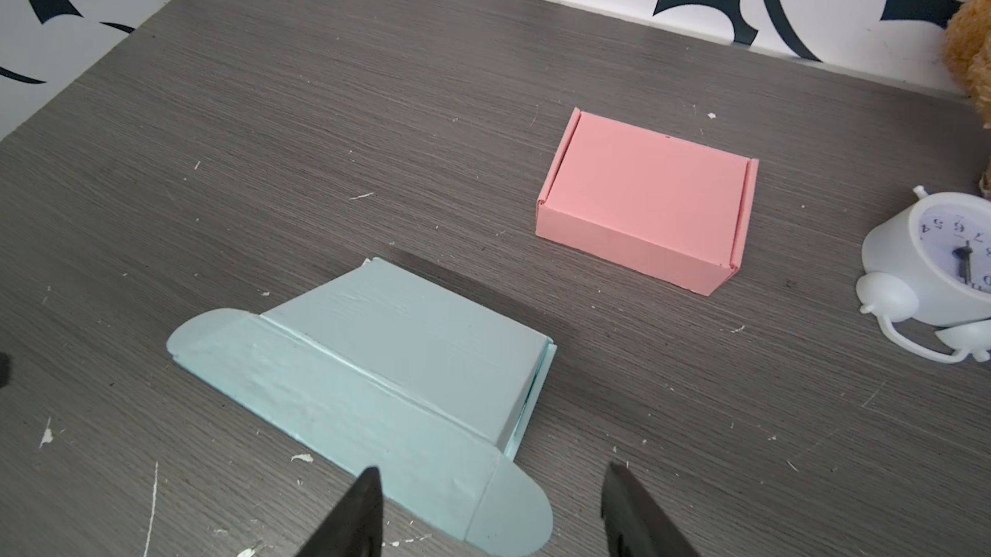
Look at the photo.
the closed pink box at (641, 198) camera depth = 30.0cm
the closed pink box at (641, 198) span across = 15.3cm
